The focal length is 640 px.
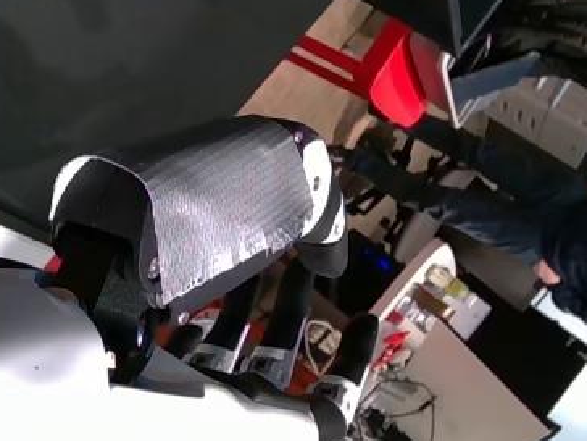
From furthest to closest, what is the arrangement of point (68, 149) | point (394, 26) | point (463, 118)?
1. point (463, 118)
2. point (394, 26)
3. point (68, 149)

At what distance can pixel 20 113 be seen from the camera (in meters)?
0.28

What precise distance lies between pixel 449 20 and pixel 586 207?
2046mm

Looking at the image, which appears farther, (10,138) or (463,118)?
(463,118)

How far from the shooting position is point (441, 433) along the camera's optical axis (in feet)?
5.17

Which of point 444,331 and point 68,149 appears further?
point 444,331

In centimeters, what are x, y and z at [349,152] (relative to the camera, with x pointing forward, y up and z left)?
(248.4, 26.6, -21.1)

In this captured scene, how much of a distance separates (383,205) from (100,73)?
9.927 ft

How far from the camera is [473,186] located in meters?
2.50

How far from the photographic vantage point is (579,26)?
3.790 ft

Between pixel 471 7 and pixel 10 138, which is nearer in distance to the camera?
pixel 10 138

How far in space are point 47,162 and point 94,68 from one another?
53 millimetres

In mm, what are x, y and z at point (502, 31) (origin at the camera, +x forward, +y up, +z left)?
(1184, 350, -383)

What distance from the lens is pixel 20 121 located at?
0.911 ft

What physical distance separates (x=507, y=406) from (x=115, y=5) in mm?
1296

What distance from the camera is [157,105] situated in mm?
351

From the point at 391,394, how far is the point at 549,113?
2.18 m

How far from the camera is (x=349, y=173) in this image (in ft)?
9.06

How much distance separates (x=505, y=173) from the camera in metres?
2.29

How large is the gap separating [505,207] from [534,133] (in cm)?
147.9

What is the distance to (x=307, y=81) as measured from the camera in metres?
1.95

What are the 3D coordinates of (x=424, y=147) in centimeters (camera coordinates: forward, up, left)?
(287.5, 32.7, -58.1)

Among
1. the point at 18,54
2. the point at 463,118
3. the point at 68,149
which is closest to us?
the point at 18,54
